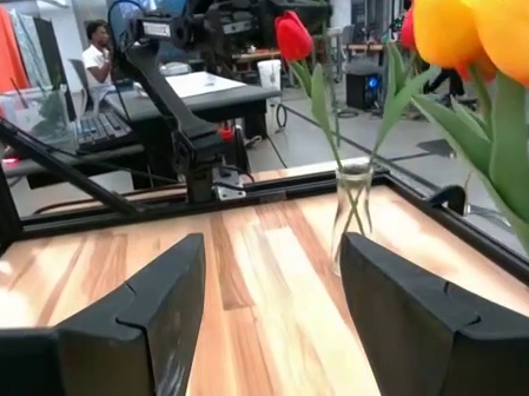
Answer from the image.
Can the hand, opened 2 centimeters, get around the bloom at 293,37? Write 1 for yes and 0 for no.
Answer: 0
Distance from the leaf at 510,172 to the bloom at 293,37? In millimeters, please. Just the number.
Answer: 274
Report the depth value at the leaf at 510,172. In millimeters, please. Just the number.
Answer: 176
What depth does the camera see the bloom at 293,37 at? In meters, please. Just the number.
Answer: 0.396
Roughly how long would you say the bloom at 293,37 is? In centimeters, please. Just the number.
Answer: 4.7
